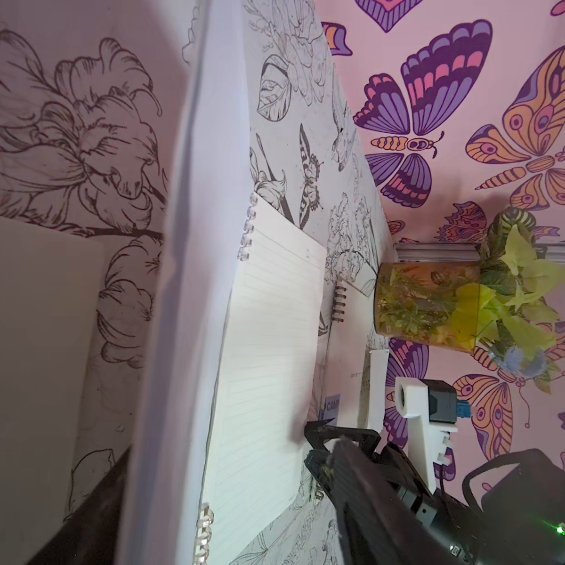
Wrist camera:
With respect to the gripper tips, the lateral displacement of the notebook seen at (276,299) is 1 in right.
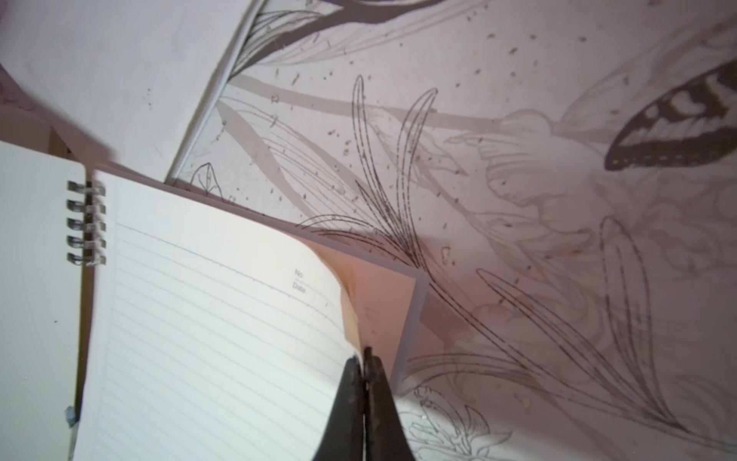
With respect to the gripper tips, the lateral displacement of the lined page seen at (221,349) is 3 in left.
